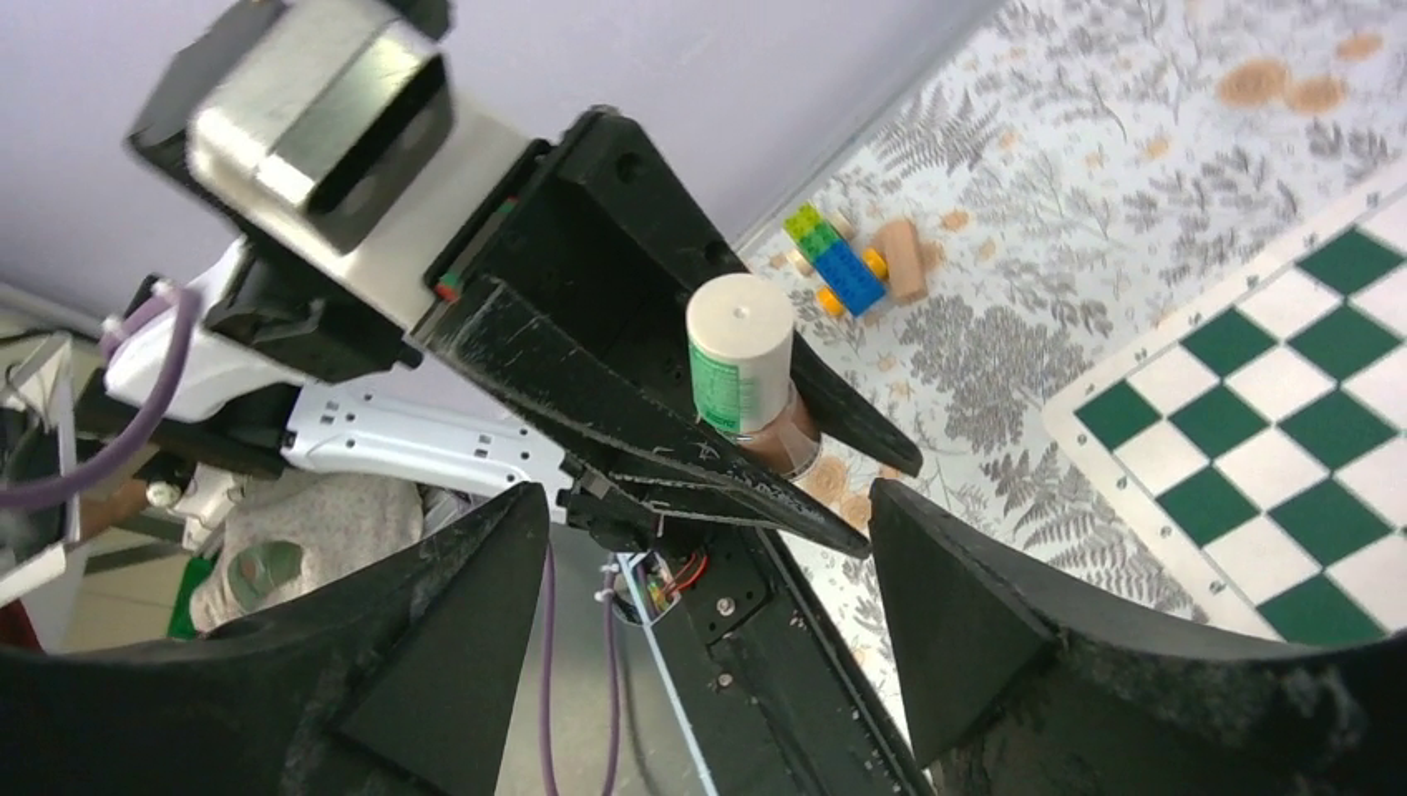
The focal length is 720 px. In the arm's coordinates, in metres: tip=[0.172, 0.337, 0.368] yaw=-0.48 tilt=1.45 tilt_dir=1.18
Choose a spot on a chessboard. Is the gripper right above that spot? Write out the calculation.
Chessboard: at (1228, 427)
Going straight down, the gripper lands at: (1093, 710)
Error right in the picture ≈ 0.110 m
Error up in the picture ≈ 0.143 m
Picture right, in the arm's axes = (cos(yaw), sin(yaw)) = (cos(-0.48), sin(-0.48)) = (0.887, -0.462)
Picture up, in the arm's axes = (-sin(yaw), cos(yaw)) = (0.462, 0.887)
Move = error right × picture right + error up × picture up = 0.110 × (0.887, -0.462) + 0.143 × (0.462, 0.887) = (0.164, 0.076) m
Target = tip + move = (0.172, 0.337) + (0.164, 0.076) = (0.336, 0.413) m
Length of the move = √(0.164² + 0.076²) = 0.181 m
Lined up (within 0.02 m)? 0.181 ≥ 0.02, so no
